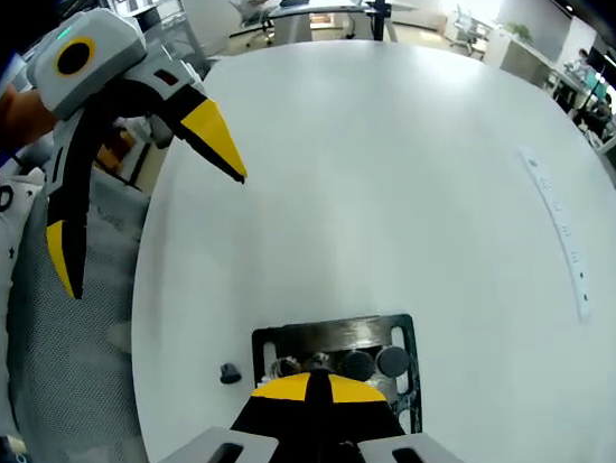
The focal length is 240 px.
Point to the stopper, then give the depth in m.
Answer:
(232, 371), 0.168 m

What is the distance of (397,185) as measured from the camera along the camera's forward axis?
25.0 cm

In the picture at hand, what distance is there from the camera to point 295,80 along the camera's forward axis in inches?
15.01

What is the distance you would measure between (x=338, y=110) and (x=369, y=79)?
0.436ft

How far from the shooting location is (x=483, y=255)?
0.20 metres

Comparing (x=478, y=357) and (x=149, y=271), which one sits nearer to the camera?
(x=478, y=357)

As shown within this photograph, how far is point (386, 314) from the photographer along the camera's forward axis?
19.0cm

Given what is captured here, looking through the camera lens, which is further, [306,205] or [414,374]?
[306,205]

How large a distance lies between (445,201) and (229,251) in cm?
24.1

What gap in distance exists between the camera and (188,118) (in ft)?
0.34

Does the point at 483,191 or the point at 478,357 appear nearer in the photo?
the point at 478,357

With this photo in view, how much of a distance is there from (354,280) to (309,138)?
193 mm

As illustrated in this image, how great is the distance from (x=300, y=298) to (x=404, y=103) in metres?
0.34

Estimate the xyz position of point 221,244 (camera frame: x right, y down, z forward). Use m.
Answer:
(-0.091, 0.012, 0.237)

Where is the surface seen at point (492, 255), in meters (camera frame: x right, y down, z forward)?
(0.201, 0.019, 0.202)

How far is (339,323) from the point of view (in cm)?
15.0

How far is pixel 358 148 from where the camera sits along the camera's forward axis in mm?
280

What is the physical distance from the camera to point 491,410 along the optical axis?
0.13 m
